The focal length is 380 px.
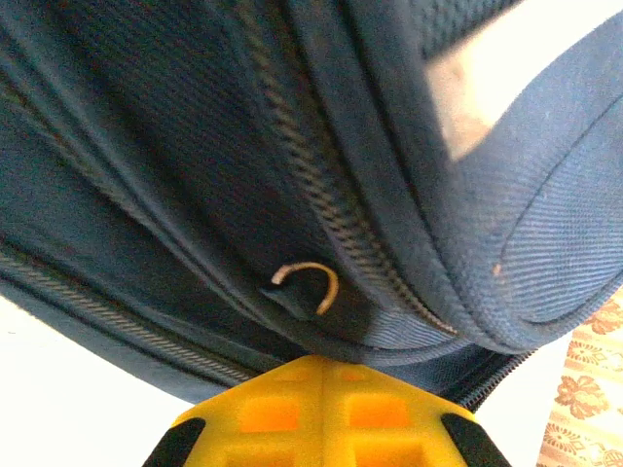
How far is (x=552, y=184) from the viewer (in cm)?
8.1

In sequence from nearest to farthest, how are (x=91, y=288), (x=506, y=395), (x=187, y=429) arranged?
(x=187, y=429) < (x=91, y=288) < (x=506, y=395)

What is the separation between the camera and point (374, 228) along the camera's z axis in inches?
2.61

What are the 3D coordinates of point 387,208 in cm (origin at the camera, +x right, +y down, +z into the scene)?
(1.2, -0.4, 6.4)

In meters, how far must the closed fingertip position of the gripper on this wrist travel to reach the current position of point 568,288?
0.065

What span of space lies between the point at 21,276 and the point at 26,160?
0.026 m

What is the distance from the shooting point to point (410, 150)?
6.0cm

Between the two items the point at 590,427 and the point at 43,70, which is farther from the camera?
the point at 590,427

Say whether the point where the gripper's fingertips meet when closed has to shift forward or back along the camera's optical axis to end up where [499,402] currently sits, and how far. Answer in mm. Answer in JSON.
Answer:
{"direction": "forward", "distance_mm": 304}

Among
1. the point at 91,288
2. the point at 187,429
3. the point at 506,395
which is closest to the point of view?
the point at 187,429

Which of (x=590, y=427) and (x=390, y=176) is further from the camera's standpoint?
(x=590, y=427)

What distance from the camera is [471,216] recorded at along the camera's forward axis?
69mm

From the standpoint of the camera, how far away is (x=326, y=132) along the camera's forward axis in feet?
0.192

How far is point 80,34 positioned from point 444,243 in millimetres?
70

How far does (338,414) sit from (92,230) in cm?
6.2

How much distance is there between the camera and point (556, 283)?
9.0 centimetres

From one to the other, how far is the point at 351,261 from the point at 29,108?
6.3 centimetres

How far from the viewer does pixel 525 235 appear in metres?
0.080

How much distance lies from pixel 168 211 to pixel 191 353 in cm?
4.0

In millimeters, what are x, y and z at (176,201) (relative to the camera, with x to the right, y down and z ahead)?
(-27, -6, 74)

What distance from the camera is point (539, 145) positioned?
0.076 metres

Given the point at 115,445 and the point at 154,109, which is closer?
the point at 154,109

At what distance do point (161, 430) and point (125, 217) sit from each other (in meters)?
0.101

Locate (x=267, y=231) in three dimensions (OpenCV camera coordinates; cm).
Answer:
(-1.0, -0.1, 7.7)

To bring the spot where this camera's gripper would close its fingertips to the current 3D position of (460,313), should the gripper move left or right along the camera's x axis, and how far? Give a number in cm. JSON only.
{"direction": "right", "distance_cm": 2.7}

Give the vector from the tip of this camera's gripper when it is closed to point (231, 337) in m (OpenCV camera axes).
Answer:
(-0.023, -0.009, 0.000)

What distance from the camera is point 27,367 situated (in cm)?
11.1
